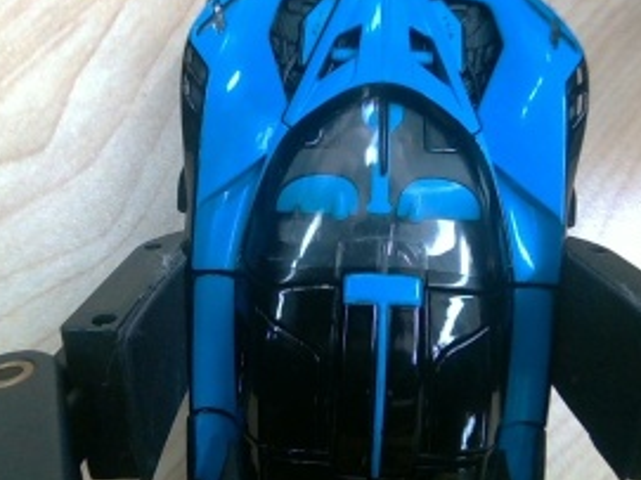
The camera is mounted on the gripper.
distance camera the blue toy car seen at x=374, y=258
Tell me briefly.
0.073 metres, roughly.
What is the depth value of the surface at x=86, y=327? Tell me briefly.
The depth is 0.064 metres.
Compute the depth of the surface at x=329, y=322 in camera coordinates. Tell me briefly.
0.072 metres or so.
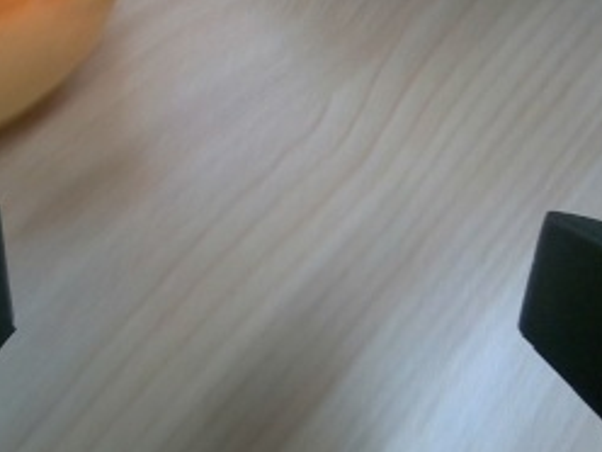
distance camera the surface at x=59, y=319
Tell me briefly.
0.140 metres, roughly.
What is the depth value of the surface at x=362, y=66? Tell me briefly.
The depth is 0.185 metres.
Compute the depth of the surface at x=168, y=93 in camera coordinates. Tell me briefly.
0.170 metres or so.
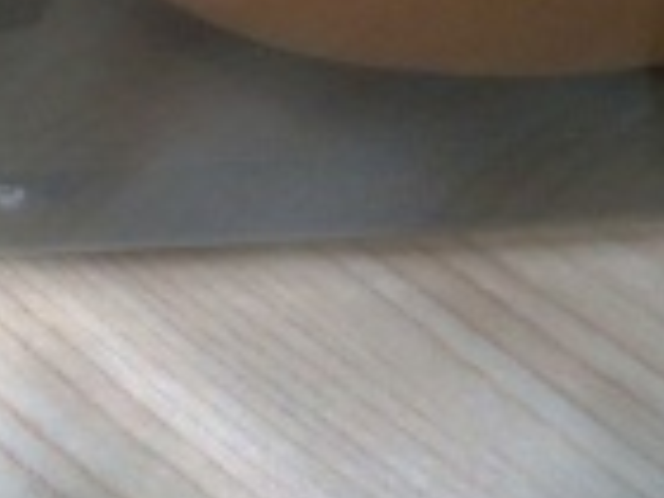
distance camera the surface at x=505, y=267
Tell me briefly.
0.122 metres, roughly.
What is the depth value of the surface at x=2, y=358? Tell me briefly.
The depth is 0.122 metres.
Compute the depth of the surface at x=305, y=495 in camera coordinates. Tell me briefly.
0.109 metres or so.
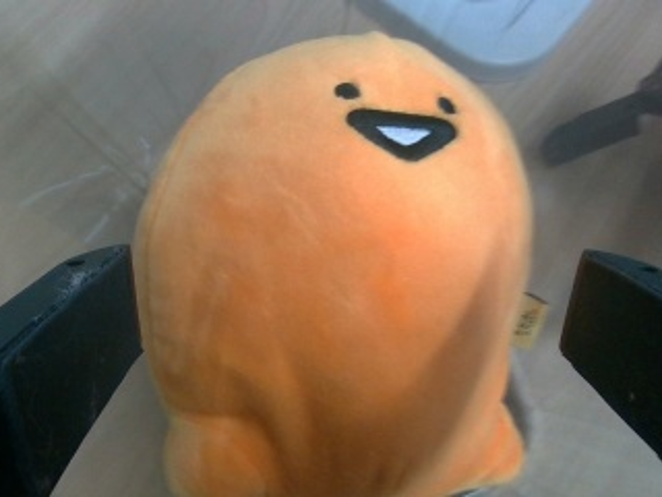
distance camera the plush seen at x=334, y=280
Tell me briefly.
0.085 metres, roughly.
What is the depth value of the surface at x=11, y=27? Tell me briefly.
The depth is 0.220 metres.
Compute the depth of the surface at x=98, y=65 in camera coordinates. Tell me briefly.
0.221 metres or so.
